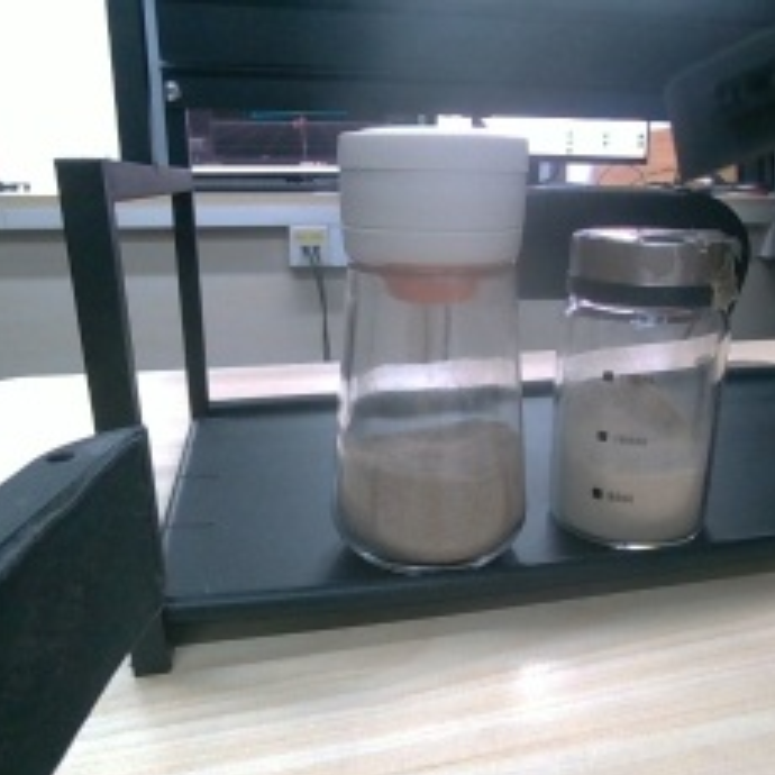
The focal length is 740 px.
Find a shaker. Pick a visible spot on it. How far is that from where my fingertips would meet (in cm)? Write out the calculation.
Where the fingertips would meet: pixel (494, 455), depth ≈ 11.4 cm
Shaker: pixel (641, 385), depth ≈ 28.7 cm
Forward = object depth − fingertip depth = 28.7 − 11.4 = 17.3 cm
Right of the fingertips ≈ 7.2 cm
Down from the fingertips ≈ -1.6 cm
Total distance = √(forward² + right² + down²) = √(17.3² + 7.2² + (-1.6)²) = 18.8 cm
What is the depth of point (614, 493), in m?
0.30
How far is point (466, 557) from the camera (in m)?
0.28
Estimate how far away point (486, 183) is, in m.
0.23
